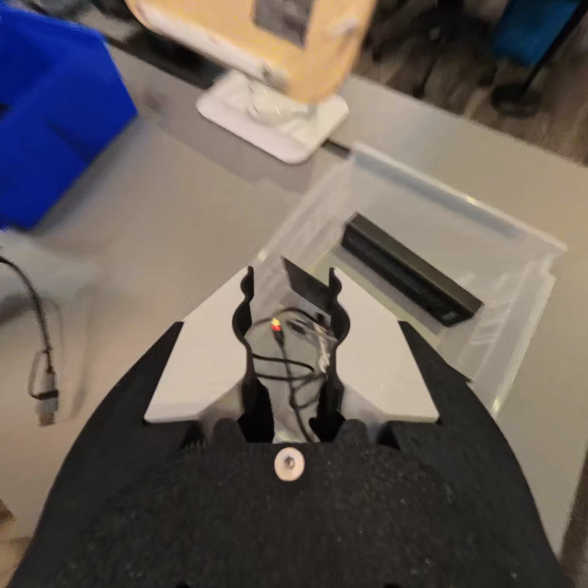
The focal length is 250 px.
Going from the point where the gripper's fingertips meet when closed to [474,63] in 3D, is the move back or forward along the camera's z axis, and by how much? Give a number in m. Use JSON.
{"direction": "forward", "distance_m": 1.306}

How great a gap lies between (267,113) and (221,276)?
0.294 m

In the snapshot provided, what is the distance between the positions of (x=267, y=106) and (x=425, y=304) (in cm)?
40.2

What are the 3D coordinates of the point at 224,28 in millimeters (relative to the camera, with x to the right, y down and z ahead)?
(-77, -294, 273)

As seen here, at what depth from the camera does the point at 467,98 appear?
1366 mm

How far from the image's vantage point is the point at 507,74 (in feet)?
4.661

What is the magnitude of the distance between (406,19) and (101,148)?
7.413 ft

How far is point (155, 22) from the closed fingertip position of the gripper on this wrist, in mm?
370

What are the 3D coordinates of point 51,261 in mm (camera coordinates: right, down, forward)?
(-334, -44, 340)

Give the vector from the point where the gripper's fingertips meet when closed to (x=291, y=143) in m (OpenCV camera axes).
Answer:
(-0.003, -0.226, 0.243)

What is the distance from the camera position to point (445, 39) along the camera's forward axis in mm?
1446

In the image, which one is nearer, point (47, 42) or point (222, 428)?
point (222, 428)

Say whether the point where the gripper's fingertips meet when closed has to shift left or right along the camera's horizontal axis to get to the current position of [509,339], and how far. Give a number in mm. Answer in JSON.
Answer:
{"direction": "right", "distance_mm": 175}

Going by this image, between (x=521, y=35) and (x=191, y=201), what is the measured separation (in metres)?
2.117

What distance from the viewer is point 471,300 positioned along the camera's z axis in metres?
0.249

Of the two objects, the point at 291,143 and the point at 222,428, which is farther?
the point at 291,143

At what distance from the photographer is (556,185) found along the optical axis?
358mm

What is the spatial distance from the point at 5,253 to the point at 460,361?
586mm

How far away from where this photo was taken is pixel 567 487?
0.237 metres

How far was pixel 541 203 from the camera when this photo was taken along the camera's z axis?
34.9 centimetres

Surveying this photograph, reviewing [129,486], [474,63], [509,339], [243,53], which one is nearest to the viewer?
[129,486]

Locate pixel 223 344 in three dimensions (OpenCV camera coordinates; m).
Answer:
(-0.024, 0.017, 0.083)

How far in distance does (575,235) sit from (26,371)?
28.08 inches

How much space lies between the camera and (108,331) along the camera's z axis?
1.000 ft

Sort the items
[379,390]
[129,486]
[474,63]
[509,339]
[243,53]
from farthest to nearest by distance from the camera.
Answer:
1. [474,63]
2. [243,53]
3. [509,339]
4. [379,390]
5. [129,486]

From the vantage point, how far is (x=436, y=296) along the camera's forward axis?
264 mm

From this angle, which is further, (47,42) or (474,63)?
(474,63)
